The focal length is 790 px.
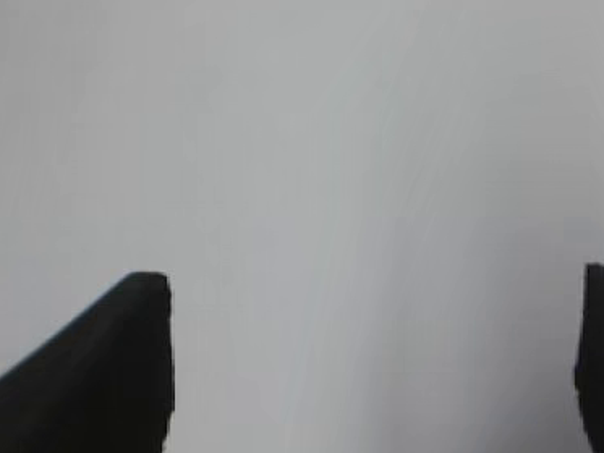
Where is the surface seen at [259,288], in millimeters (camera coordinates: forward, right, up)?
(364, -19, -28)

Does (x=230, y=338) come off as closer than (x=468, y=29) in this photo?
Yes

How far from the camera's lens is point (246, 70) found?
41.4cm

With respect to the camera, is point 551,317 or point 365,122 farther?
point 365,122

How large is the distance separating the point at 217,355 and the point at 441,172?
133 millimetres

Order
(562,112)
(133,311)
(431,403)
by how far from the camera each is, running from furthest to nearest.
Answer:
(562,112) > (431,403) > (133,311)

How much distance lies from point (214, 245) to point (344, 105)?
0.313ft

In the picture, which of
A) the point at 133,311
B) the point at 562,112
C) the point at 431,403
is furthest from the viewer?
the point at 562,112

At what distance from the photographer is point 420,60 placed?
405 millimetres

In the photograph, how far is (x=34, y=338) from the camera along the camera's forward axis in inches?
14.45

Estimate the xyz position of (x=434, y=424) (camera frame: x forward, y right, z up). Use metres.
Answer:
(0.331, 0.055, -0.081)

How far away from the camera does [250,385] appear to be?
1.138 ft

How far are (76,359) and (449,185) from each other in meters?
0.296

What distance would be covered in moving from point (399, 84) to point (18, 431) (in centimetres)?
33.9

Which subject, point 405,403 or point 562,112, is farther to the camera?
point 562,112

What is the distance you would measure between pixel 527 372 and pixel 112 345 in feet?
0.873

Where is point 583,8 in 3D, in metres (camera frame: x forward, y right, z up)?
(0.407, 0.151, 0.117)

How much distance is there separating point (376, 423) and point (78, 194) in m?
0.178

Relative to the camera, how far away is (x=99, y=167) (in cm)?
39.9

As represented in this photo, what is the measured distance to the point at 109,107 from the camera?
414 mm

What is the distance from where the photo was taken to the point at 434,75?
0.401 metres

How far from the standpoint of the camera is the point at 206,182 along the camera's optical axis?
0.390 metres

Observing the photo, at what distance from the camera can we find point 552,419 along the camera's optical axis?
12.82 inches
